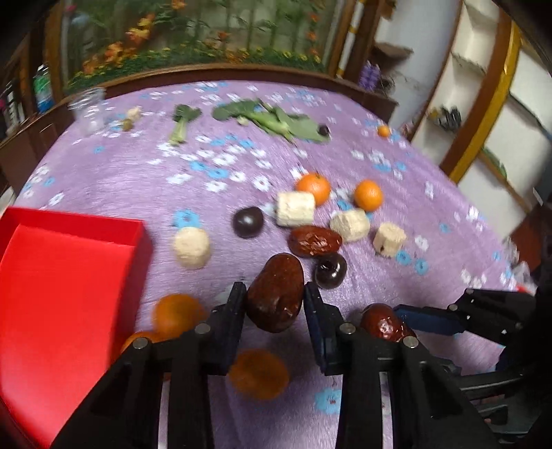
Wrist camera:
**Which is farther out, the spot at pixel (403, 359) or the spot at pixel (135, 261)?**
the spot at pixel (135, 261)

**How far back from the lens is the spot at pixel (309, 265)? Use cm.**
about 17.2cm

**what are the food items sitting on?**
They're on a table with a purple cloth patterned with small white and blue flowers.

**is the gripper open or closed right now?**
Closed on a brown item

**Judging by depth only, is the smooth brown date @ (276, 292) nearer to the viewer than the spot at pixel (275, 230)? Write 1 for yes and 0 for no.**
1

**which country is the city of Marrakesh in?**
Marrakesh is in Morocco.

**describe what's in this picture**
Black gripper fingers hold a shiny brown date-like item over a floral purple tablecloth scattered with small orange fruits, pale chunks, dark round items and some greens, with a red tray at the left and another dark robotic hand at the right.

